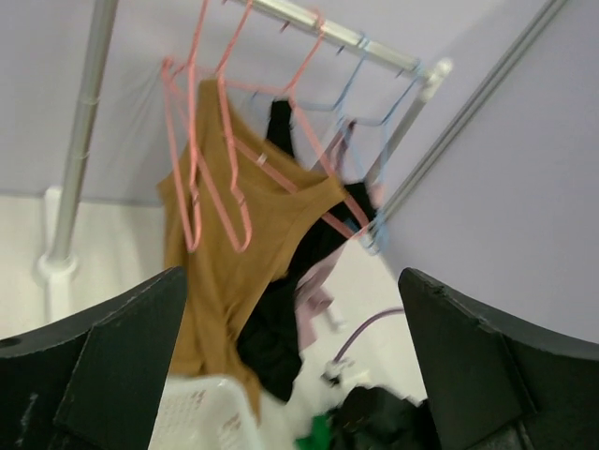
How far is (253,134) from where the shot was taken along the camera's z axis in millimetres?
555

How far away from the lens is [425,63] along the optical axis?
2.646 ft

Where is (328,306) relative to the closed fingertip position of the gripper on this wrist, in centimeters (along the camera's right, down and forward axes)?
(6.5, 15.5, 67.4)

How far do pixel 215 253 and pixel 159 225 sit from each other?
0.25 metres

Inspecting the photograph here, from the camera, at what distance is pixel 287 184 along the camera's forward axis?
0.55m

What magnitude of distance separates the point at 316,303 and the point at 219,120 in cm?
44.6

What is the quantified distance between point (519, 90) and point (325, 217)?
667 mm

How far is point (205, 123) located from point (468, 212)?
2.373 ft

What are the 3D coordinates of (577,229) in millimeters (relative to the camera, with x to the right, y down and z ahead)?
(580, 2, 758)

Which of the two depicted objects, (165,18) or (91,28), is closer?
(91,28)

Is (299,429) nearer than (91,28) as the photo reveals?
No

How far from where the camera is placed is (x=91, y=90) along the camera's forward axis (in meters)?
0.41

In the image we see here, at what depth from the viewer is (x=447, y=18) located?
741 mm

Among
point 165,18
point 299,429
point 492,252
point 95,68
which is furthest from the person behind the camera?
point 492,252

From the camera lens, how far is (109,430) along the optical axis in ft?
0.29

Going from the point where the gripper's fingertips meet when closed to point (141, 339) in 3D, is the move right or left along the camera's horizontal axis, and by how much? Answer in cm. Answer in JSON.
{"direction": "left", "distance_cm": 4.4}

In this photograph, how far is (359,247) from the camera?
3.553 ft

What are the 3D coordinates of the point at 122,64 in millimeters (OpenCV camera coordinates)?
(-288, -264, 581)

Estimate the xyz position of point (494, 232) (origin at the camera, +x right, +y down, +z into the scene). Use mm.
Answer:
(481, 11, 901)

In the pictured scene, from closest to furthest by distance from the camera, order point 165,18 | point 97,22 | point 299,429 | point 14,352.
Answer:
point 14,352
point 97,22
point 165,18
point 299,429

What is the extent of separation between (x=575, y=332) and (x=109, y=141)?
1006 millimetres

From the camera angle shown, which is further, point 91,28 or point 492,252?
point 492,252

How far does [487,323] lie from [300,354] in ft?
2.10

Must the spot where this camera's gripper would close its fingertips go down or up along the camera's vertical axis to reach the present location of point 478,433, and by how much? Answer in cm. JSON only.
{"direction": "down", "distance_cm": 3.0}

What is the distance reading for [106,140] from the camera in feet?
2.19

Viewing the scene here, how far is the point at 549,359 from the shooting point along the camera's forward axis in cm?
6.2

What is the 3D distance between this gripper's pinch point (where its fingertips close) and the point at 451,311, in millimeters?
65
